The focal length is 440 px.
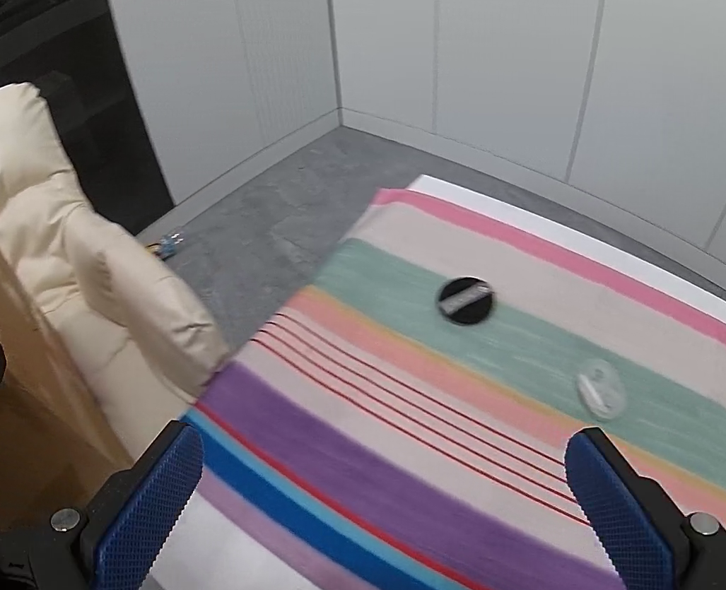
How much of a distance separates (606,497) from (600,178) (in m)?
1.239

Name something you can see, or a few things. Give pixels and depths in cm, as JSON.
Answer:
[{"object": "striped tablecloth", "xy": [379, 493], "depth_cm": 30.2}, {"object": "cream armchair", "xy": [47, 225], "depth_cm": 47.8}, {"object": "black round disc", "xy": [464, 300], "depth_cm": 40.1}]

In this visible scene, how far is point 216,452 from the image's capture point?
0.329m

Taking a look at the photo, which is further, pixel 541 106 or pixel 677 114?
pixel 541 106

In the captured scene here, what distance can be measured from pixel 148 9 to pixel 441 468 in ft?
3.871

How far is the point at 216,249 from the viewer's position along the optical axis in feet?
3.959

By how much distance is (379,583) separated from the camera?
0.840 feet

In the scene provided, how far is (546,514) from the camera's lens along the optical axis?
0.905ft

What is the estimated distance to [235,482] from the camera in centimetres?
31.2

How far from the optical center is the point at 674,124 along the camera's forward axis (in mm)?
824

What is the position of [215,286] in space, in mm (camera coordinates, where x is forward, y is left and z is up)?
(1112, 392, 24)

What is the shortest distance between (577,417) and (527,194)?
3.580 feet

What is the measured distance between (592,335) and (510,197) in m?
0.984

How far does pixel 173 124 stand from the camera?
1.091 meters

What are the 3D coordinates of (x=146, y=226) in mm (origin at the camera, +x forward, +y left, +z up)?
(1184, 650, 207)

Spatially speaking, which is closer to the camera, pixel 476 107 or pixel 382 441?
pixel 382 441

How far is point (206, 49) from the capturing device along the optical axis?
1.038 meters
